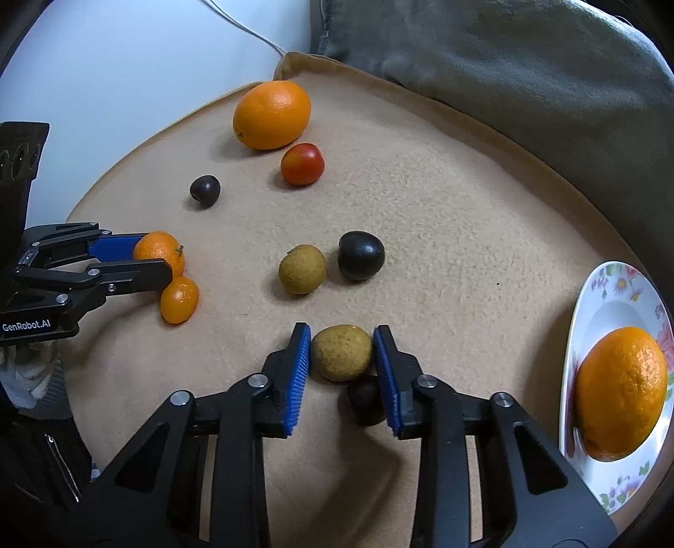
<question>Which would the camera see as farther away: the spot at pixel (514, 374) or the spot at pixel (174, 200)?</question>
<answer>The spot at pixel (174, 200) is farther.</answer>
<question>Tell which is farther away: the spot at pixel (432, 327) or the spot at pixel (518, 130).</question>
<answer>The spot at pixel (518, 130) is more distant.</answer>
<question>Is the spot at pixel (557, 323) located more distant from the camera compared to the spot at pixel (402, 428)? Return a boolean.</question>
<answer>True</answer>
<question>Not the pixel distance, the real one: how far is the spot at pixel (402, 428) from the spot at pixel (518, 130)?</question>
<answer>Close to 24.1 cm.</answer>
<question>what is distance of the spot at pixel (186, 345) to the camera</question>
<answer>It's about 12.7 cm away.</answer>
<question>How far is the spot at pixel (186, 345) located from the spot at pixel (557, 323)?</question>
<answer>Straight line: 22.8 cm.</answer>
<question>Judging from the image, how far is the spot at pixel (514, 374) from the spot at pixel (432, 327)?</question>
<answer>It's about 5.7 cm.</answer>
